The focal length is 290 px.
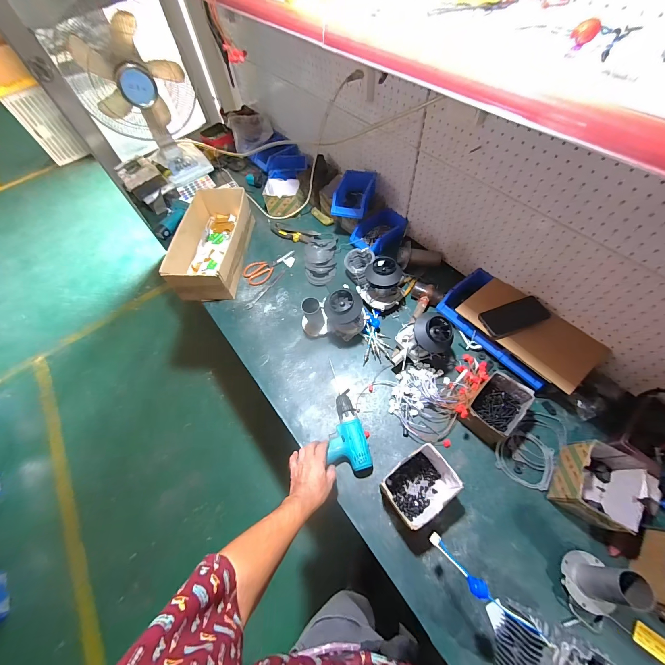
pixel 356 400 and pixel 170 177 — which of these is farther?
pixel 170 177

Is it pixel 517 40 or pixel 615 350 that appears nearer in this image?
pixel 517 40

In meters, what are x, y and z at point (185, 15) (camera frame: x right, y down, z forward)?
(-0.727, -1.571, 1.453)

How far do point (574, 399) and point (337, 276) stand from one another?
75.9cm

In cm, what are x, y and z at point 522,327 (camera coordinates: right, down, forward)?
(50.5, -1.2, 78.0)

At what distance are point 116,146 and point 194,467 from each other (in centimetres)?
177.8

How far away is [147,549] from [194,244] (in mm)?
1263

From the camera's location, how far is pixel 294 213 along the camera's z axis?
1211mm

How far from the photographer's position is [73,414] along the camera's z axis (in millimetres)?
1594

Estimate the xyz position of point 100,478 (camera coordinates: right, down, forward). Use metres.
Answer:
(-1.116, 0.701, 1.413)

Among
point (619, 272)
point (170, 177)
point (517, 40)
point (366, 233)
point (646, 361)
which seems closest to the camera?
point (517, 40)

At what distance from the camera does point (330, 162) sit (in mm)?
1192

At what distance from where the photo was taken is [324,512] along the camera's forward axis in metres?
1.234

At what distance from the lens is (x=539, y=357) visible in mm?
753

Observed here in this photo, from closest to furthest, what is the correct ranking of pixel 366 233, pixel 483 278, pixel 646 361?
pixel 646 361, pixel 483 278, pixel 366 233

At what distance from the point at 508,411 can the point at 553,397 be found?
158 millimetres

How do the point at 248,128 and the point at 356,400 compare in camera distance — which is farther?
the point at 248,128

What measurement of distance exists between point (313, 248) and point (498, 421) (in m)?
0.792

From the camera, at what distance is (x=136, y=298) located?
2.018 meters

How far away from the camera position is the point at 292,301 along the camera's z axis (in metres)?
1.007

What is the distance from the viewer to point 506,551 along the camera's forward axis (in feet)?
2.050

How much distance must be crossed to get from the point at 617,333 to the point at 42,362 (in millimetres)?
2695

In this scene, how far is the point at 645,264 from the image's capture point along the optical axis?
569 mm
